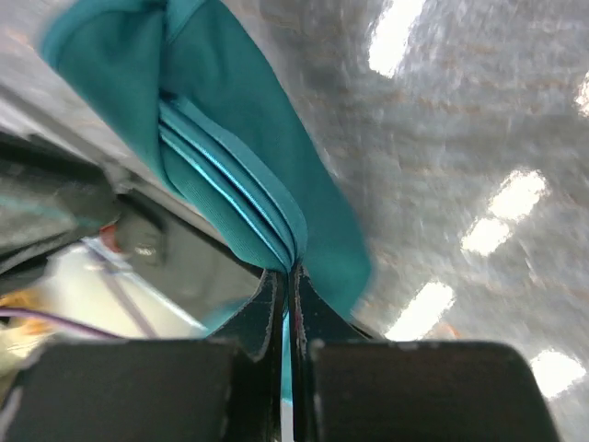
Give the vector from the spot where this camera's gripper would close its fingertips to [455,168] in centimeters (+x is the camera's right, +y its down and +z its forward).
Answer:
(8.1, -4.7, 2.7)

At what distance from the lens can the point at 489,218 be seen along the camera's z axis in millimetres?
178

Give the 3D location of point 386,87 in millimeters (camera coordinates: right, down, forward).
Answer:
(45, -65, 174)

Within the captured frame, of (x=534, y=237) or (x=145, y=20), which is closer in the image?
(x=145, y=20)

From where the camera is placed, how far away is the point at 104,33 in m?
0.130

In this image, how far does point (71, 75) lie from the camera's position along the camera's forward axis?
0.424 feet

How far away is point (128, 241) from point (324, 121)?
25.5 cm

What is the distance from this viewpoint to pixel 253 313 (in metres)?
0.093

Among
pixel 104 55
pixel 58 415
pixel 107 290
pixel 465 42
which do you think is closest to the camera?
pixel 58 415

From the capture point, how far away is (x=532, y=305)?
188mm

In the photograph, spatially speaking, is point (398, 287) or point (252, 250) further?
point (398, 287)

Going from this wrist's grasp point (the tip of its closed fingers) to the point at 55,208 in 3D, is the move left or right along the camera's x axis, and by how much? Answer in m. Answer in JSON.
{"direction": "left", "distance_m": 0.068}

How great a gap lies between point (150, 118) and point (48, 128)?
0.306 metres

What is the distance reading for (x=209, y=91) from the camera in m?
0.144

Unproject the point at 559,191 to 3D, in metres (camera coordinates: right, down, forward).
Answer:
(0.118, -0.014, 0.157)

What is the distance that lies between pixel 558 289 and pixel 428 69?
126mm

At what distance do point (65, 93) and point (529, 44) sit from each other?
34.2 cm

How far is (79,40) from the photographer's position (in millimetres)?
127

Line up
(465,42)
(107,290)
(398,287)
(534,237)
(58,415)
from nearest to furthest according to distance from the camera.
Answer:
(58,415)
(465,42)
(534,237)
(398,287)
(107,290)

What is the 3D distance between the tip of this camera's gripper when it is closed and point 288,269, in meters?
0.014

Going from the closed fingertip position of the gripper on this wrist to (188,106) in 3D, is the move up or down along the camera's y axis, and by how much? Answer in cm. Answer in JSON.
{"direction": "up", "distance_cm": 6.4}

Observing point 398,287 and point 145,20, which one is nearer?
point 145,20

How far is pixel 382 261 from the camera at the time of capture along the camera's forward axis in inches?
8.84

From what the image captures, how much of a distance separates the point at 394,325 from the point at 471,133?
0.452 feet

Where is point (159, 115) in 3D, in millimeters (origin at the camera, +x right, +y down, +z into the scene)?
(-48, -39, 130)

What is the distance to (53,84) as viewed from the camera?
1.037 ft

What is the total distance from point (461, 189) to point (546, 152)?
0.038 m
